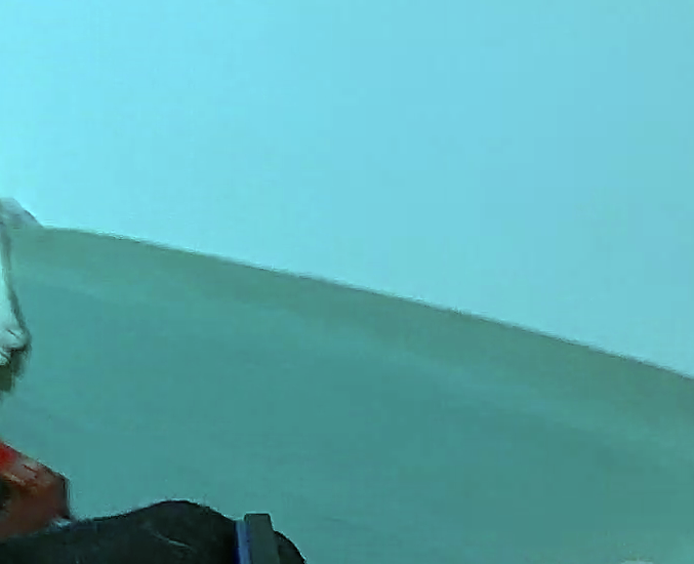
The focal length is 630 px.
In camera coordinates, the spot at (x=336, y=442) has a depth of 657 millimeters.
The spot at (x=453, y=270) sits 662 millimeters from the camera.
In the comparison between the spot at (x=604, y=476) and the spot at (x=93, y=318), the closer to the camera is the spot at (x=604, y=476).
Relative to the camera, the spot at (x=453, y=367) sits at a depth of 607 millimeters.
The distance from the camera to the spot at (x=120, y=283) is 713 millimeters.
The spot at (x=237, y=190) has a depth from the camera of 715 millimeters.
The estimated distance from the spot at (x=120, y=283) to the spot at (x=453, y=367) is 392 millimeters.
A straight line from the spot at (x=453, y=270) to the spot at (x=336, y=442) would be 218 millimeters long.
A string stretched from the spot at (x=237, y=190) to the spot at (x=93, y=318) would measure 234 millimeters.
